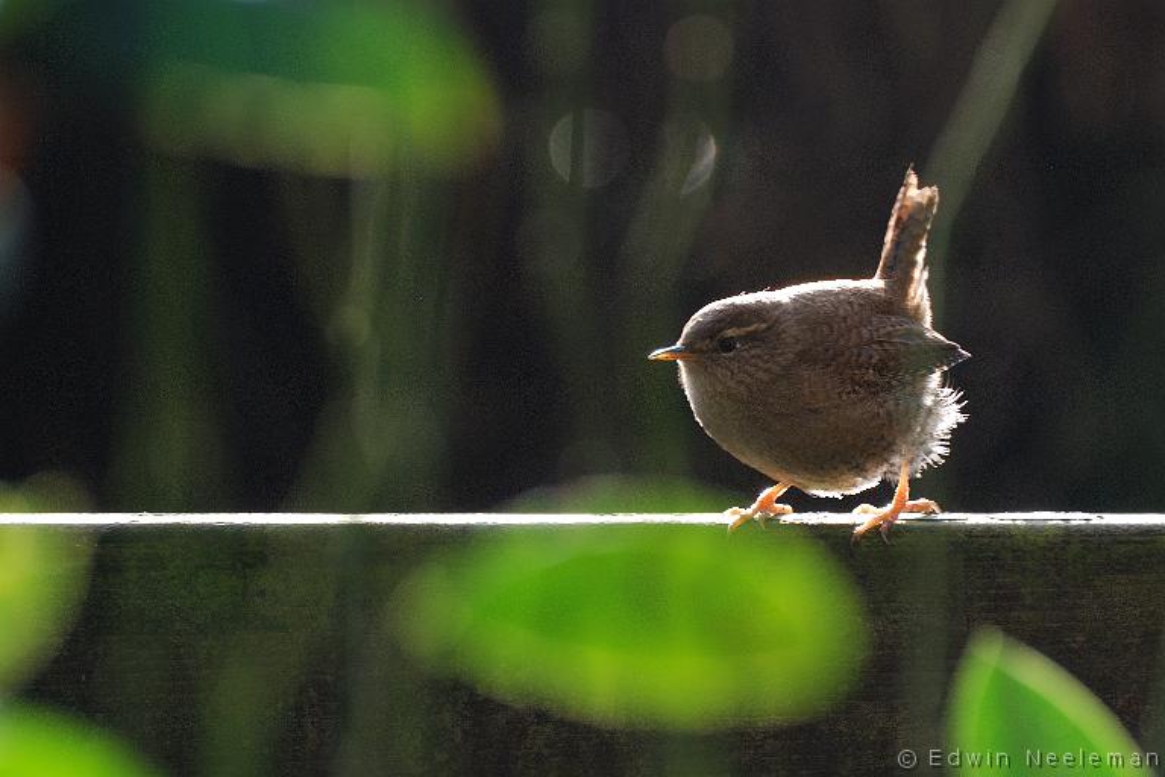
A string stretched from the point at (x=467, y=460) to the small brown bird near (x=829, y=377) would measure 123 millimetres.
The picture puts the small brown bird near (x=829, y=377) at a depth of 491 millimetres.
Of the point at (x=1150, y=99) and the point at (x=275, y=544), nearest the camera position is the point at (x=275, y=544).
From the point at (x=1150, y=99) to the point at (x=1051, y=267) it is 50 millimetres.
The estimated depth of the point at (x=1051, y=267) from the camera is 585 millimetres.
